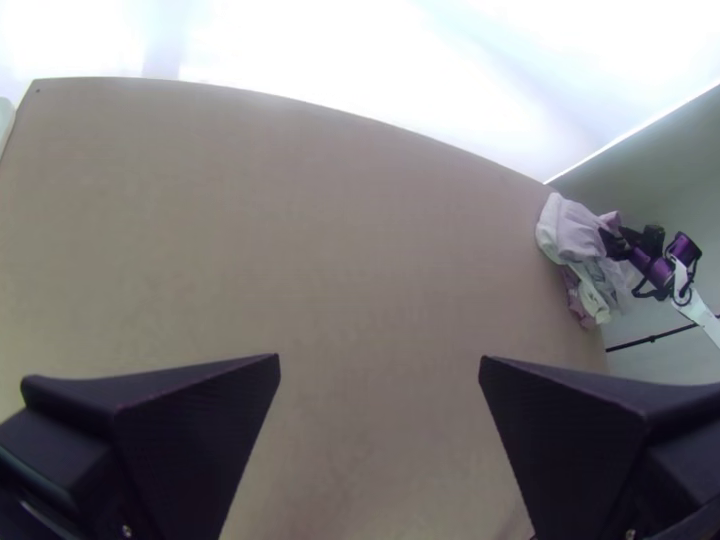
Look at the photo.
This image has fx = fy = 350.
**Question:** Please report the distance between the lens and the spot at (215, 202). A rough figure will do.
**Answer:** It's roughly 36 centimeters from the lens.

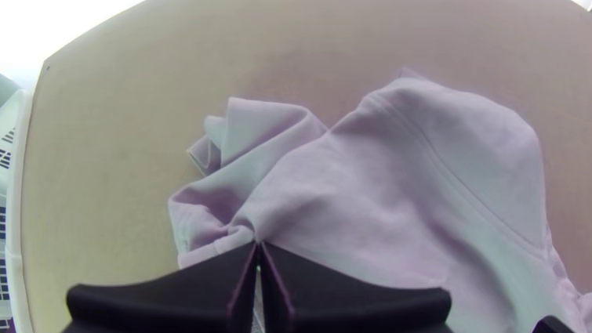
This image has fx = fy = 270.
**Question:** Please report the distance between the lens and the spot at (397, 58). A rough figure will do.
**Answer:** It's roughly 18 centimeters from the lens.

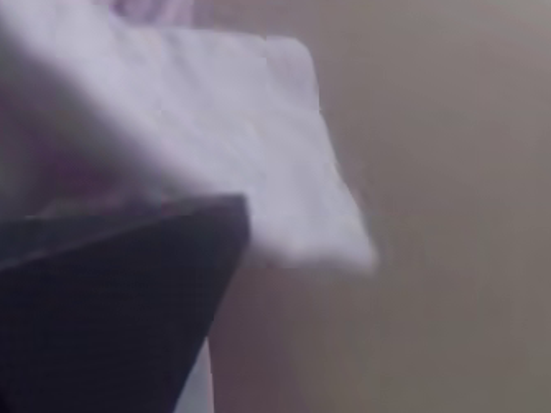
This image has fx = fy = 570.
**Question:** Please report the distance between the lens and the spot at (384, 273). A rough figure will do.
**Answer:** It's roughly 33 centimeters from the lens.

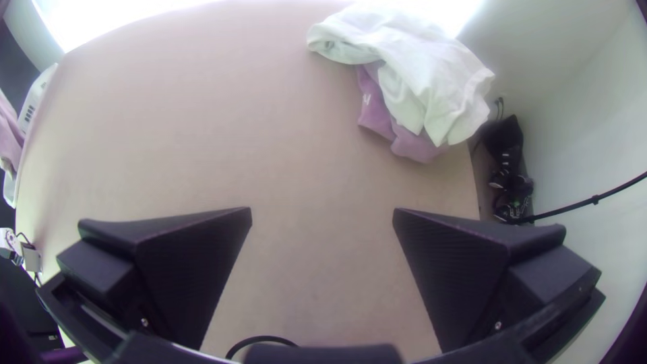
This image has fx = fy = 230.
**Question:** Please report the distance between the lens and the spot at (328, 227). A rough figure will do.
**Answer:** It's roughly 27 centimeters from the lens.

